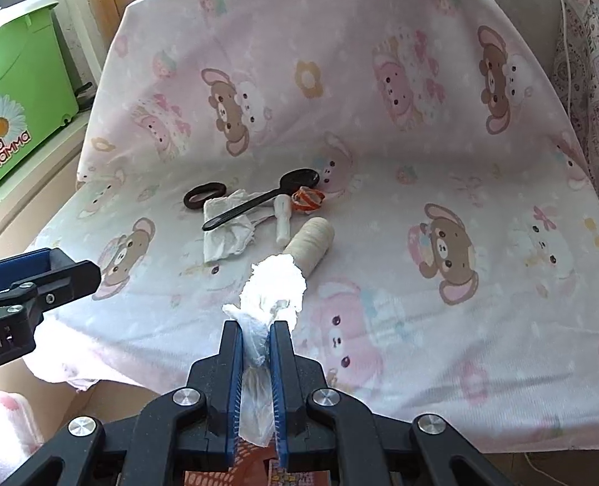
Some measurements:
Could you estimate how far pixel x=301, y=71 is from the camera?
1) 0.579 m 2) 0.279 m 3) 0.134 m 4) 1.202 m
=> 2) 0.279 m
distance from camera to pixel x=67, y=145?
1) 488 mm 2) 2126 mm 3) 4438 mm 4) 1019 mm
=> 1) 488 mm
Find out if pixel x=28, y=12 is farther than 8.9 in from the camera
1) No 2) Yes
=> 2) Yes
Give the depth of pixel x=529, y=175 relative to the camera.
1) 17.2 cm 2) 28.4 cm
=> 2) 28.4 cm
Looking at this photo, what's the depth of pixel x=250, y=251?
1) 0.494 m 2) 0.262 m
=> 2) 0.262 m
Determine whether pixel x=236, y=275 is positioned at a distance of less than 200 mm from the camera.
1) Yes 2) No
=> 2) No
